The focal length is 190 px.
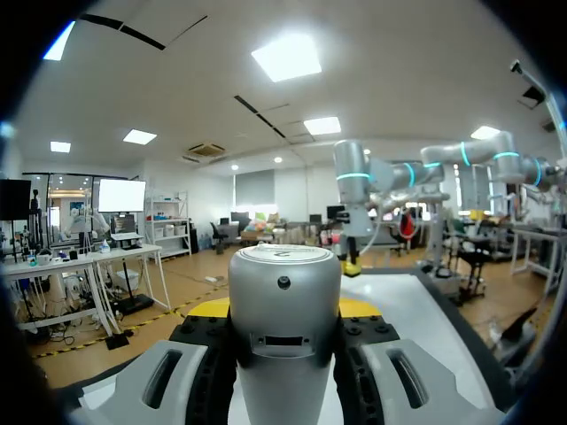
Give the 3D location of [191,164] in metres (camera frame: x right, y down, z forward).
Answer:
(-2.791, -1.597, 4.793)

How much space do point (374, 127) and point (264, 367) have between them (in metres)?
3.863

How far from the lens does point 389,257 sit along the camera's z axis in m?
1.486

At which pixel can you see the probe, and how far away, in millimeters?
(283, 337), 66 millimeters

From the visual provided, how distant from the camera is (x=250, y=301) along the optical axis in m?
0.070

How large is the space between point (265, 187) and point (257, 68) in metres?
4.081

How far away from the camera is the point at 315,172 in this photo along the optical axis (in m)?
5.213

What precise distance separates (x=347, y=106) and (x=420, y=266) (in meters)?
2.546

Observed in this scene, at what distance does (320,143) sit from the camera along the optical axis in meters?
3.855

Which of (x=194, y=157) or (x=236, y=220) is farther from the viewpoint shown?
(x=236, y=220)

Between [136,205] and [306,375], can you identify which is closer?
[306,375]

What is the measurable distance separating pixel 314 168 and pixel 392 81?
12.076ft

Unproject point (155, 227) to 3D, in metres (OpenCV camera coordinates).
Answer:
(-3.252, 0.198, 3.790)

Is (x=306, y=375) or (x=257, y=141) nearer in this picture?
(x=306, y=375)

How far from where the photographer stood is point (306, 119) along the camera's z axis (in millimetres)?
2921

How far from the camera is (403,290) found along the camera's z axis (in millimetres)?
511

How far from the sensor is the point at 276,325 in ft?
0.218

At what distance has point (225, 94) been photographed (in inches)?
78.31
